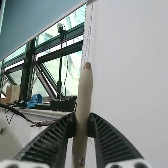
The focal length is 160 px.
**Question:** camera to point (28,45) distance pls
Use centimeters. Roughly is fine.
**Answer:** Roughly 154 cm.

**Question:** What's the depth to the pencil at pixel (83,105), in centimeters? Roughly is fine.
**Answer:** Close to 12 cm.

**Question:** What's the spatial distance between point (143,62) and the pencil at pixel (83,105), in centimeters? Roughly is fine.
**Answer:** I get 40 cm.

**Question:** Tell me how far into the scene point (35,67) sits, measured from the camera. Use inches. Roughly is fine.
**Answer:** Point (35,67) sits about 60 in away.

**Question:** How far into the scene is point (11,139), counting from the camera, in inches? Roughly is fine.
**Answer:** It's 5 in away.

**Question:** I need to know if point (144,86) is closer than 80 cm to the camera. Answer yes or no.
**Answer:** Yes

